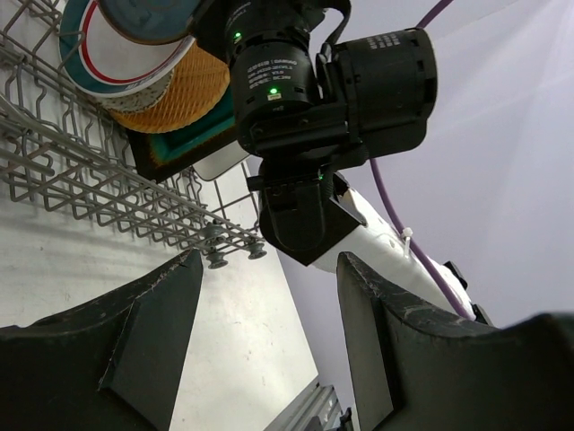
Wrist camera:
**Depth check: is the surface at (160, 316) in front of the surface at (251, 144) from the camera's point of view?**
Yes

**In this picture, how far from the camera is the surface at (421, 335)? I need it in centimetres. A rough figure will do.**
6 centimetres

**What's the length of the vector from the surface at (160, 316) to the surface at (330, 344)? I need it in centimetres. A rough figure will do.**
86 centimetres

